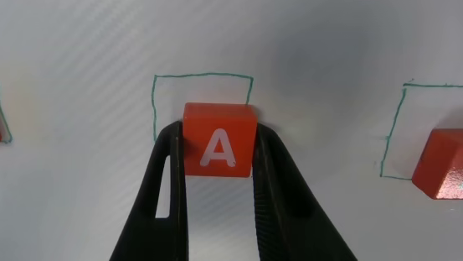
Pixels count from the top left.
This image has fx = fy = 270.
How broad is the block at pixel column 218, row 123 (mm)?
28 mm
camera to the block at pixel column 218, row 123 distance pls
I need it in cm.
10.8 cm
